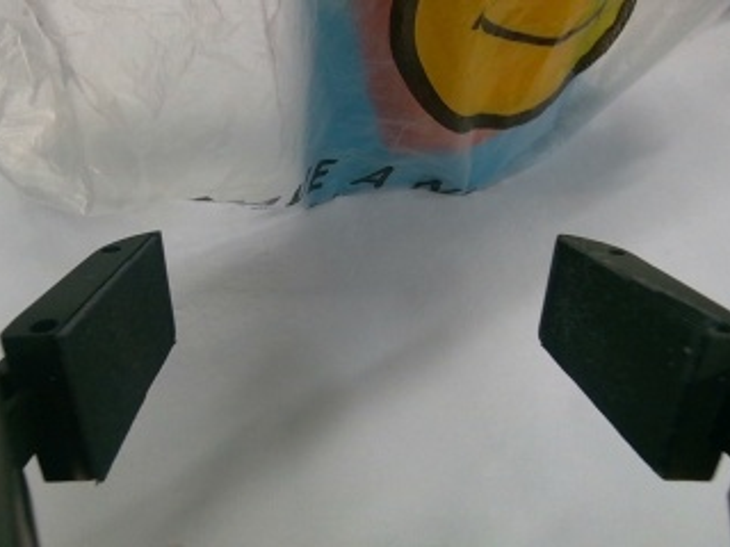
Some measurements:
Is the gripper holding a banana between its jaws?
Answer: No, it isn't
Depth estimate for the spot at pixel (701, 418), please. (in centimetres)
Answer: ~7.8cm.
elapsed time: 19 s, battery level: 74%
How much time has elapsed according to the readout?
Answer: 19 s
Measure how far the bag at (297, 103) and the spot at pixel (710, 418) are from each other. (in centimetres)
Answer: ~12.0cm.
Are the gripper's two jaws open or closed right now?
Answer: Open
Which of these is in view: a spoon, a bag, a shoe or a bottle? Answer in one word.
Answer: Bag
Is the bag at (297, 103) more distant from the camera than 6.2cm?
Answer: Yes.
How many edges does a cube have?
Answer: 12 edges
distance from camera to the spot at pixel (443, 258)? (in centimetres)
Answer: ~17.8cm.
